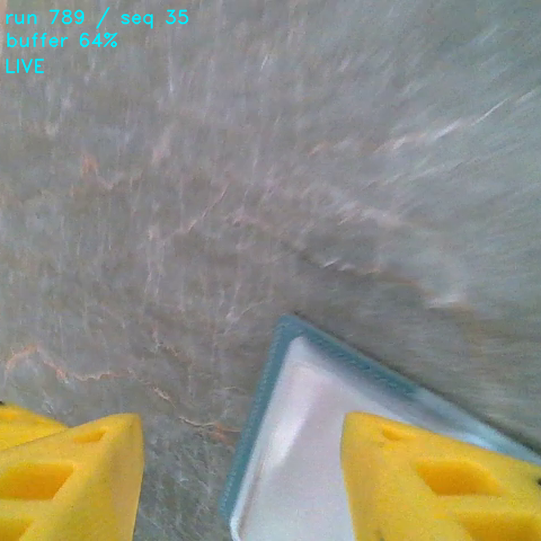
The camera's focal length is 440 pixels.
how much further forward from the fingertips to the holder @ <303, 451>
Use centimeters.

5.3

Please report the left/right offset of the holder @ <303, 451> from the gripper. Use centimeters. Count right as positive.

2.4

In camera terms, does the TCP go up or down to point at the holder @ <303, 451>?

down

